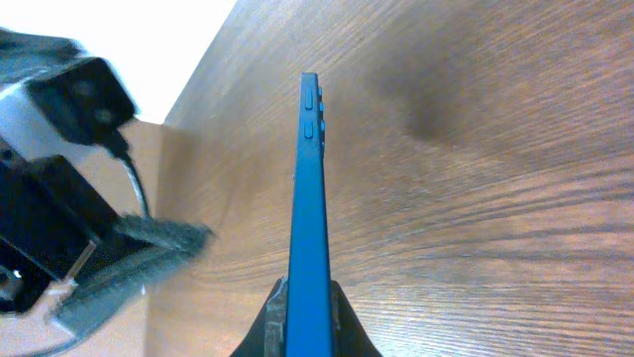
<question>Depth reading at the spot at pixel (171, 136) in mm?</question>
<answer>777</answer>
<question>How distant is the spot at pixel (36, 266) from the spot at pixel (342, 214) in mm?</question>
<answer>183</answer>
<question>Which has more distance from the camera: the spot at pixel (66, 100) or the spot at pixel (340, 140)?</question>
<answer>spot at pixel (340, 140)</answer>
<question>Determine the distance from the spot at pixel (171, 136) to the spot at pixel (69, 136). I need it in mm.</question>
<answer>623</answer>
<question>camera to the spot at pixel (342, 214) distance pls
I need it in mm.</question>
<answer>241</answer>
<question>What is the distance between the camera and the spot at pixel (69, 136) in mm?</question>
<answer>191</answer>
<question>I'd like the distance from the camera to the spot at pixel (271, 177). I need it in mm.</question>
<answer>338</answer>
